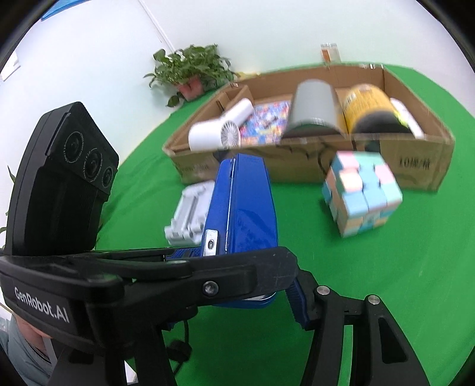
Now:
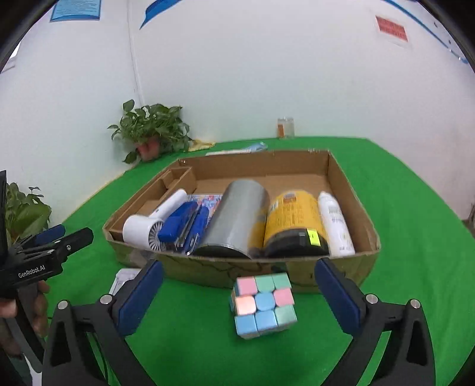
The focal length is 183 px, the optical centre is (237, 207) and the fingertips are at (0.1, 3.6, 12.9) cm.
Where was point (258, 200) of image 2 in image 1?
[331, 96]
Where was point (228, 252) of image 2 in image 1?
[321, 130]
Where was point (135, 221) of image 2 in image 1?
[202, 127]
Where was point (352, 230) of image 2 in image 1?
[423, 128]
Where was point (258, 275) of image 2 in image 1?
[355, 152]
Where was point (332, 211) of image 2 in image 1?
[404, 110]
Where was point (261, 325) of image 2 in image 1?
[371, 203]
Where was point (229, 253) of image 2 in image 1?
[322, 131]
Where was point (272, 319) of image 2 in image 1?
[381, 196]
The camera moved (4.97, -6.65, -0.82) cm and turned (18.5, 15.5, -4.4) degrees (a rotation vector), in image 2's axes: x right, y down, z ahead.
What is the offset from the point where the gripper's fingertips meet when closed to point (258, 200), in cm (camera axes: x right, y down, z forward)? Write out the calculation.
Same point in image 1: (331, 96)
Lens distortion: too large to triangulate
Estimated depth ≈ 28.4 cm
Right of the camera = (x − centre x) × depth / focal length = (258 − 237) × 28.4 / 183 = 3.3 cm
Down from the camera = (y − centre y) × depth / focal length = (200 − 207) × 28.4 / 183 = -1.1 cm
From the fingertips = (right, down, depth) − fingertips = (3.3, -1.1, 28.4) − (0.1, 3.6, 12.9) = (3.2, -4.7, 15.5) cm
Between the fingers? no
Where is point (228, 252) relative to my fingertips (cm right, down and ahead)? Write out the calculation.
Same point in image 1: (321, 130)
Lens distortion: too large to triangulate
Estimated depth ≈ 20.7 cm
Right of the camera = (x − centre x) × depth / focal length = (228 − 237) × 20.7 / 183 = -1.0 cm
Down from the camera = (y − centre y) × depth / focal length = (252 − 207) × 20.7 / 183 = 5.1 cm
From the fingertips = (right, down, depth) − fingertips = (-1.0, 5.1, 20.7) − (0.1, 3.6, 12.9) = (-1.1, 1.5, 7.8) cm
Between the fingers? no
